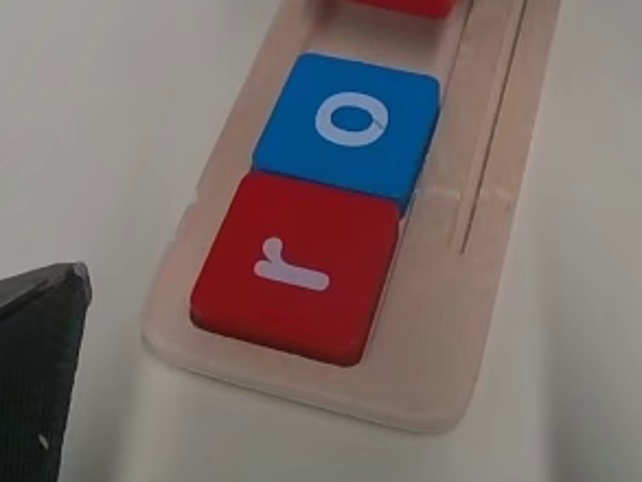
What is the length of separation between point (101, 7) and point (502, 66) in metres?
0.092

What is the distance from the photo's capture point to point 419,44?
0.188 meters

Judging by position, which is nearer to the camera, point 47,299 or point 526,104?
point 47,299

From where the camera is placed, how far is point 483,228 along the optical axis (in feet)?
0.545

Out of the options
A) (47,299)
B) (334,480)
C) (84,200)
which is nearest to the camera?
(47,299)

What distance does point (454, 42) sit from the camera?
18.8 cm

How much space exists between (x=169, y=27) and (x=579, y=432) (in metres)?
0.121

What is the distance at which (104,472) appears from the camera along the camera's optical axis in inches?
5.76

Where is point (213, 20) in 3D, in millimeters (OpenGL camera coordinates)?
(-24, 50, -193)

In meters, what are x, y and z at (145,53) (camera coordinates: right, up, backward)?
(-0.039, 0.042, -0.190)

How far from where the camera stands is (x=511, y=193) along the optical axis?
17.0cm

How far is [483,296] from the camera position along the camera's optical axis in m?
0.159

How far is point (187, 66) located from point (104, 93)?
0.019 meters

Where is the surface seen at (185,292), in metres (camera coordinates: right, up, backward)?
(-0.025, -0.009, -0.157)

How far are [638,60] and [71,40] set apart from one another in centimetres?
12.5

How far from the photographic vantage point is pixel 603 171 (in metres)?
0.170

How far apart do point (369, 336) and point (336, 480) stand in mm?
25

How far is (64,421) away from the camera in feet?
0.315

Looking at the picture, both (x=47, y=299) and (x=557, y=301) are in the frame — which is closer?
(x=47, y=299)

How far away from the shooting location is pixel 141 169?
6.90 inches

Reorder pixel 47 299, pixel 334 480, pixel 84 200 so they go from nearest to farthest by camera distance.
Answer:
1. pixel 47 299
2. pixel 334 480
3. pixel 84 200

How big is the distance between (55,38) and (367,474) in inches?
4.71

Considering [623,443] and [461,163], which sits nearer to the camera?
[623,443]
